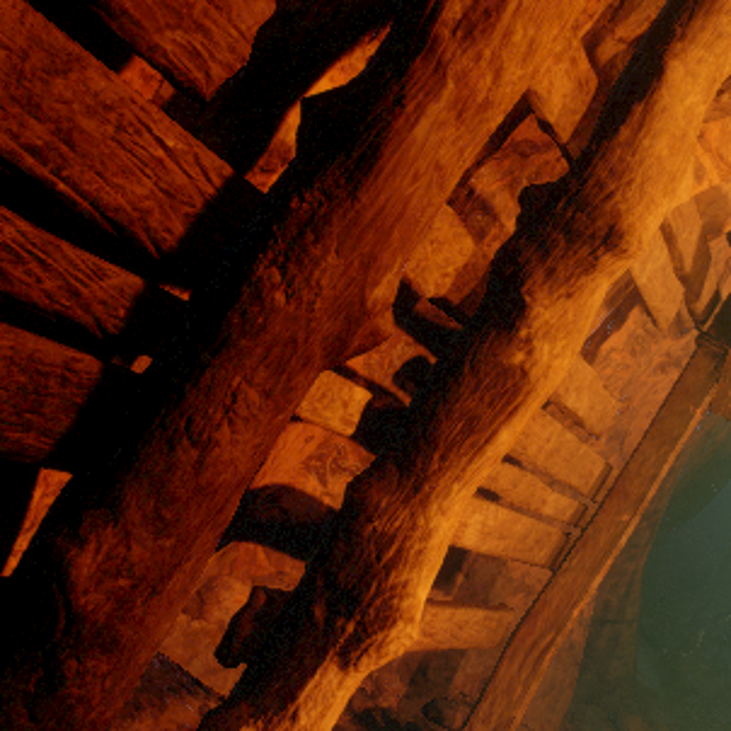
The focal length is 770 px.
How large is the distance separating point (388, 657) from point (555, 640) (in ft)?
8.56

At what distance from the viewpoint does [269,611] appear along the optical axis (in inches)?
107

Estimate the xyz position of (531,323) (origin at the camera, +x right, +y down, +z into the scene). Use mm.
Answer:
(508, -150, 2458)

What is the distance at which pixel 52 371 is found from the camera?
1510 mm

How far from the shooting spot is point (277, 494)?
3.91 metres

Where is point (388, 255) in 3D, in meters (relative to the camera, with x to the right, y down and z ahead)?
(0.05, -0.24, 1.62)

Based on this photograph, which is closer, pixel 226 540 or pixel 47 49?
pixel 47 49

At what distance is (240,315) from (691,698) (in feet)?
28.6

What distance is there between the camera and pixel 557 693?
259 inches

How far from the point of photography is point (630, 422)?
6.31 m

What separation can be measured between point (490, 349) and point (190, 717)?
219 cm

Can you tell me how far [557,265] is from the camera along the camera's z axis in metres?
2.50

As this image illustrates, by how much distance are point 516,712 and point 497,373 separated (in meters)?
3.07

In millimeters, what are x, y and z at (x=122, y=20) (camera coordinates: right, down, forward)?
(-411, -580, 1198)

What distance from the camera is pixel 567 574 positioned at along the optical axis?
4.92m

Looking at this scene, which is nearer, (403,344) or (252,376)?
(252,376)

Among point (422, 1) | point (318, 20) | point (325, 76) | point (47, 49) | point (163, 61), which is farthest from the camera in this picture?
point (325, 76)

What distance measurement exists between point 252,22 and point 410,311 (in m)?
2.16

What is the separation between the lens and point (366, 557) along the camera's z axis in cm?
253

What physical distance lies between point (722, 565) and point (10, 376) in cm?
1102

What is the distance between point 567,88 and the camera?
2.44 meters

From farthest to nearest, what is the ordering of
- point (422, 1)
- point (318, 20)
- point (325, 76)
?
point (325, 76) → point (318, 20) → point (422, 1)
